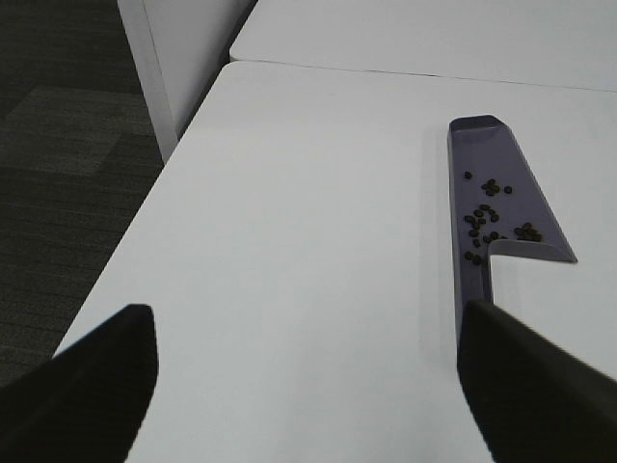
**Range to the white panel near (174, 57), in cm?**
Roughly 57.8 centimeters.

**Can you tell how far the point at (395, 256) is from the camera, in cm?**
Roughly 46.1 centimeters.

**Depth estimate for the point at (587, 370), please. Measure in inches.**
Roughly 3.4 inches.

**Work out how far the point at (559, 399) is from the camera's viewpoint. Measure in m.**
Roughly 0.080 meters.

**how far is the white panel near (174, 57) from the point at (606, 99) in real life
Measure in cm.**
Roughly 56.6 centimeters.

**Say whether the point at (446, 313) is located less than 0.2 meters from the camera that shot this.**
No.

